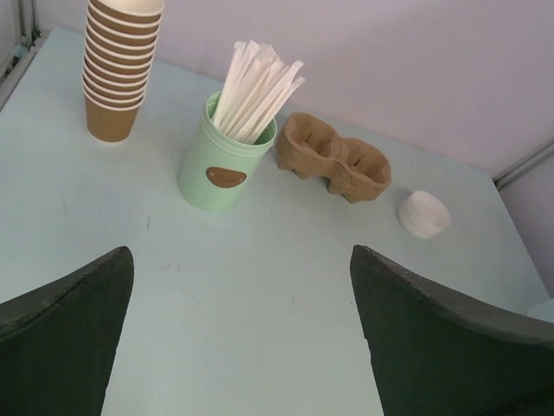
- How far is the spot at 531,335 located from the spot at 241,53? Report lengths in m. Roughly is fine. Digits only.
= 0.49
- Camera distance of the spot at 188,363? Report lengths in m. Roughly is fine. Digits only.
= 0.44
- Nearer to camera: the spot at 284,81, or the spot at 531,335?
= spot at 531,335
